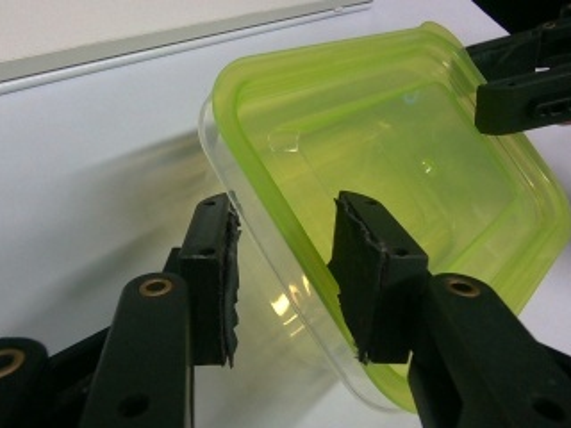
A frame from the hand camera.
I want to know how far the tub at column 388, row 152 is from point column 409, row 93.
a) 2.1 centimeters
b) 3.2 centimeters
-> b
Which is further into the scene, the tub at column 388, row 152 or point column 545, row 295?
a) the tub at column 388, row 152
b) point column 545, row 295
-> b
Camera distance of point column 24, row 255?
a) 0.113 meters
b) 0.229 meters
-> a
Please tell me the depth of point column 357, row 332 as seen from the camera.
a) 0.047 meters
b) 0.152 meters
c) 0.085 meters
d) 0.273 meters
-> c
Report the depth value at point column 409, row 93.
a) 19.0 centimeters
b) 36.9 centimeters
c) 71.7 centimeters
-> a
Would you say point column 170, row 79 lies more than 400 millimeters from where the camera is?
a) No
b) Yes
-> a
